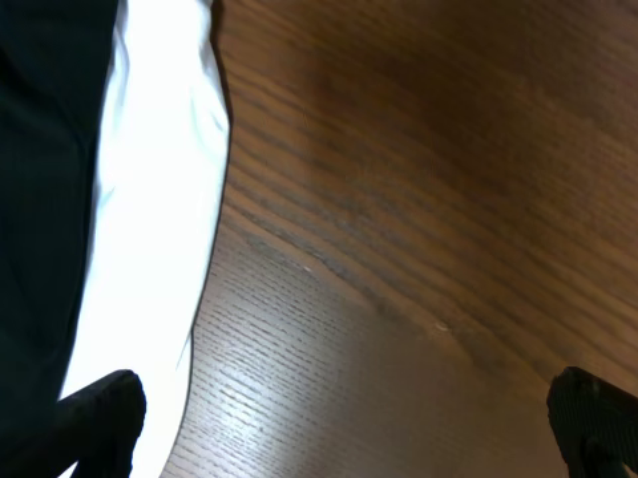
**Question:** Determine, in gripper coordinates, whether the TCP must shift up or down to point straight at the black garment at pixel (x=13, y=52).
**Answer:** Up.

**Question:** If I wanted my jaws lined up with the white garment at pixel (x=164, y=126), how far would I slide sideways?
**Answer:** 9.0 cm left.

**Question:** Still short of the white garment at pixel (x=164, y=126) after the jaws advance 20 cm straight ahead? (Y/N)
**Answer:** N.

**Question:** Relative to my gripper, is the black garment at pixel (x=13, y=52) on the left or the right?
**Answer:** Left.

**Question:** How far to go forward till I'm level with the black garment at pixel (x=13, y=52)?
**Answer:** About 14.0 cm.

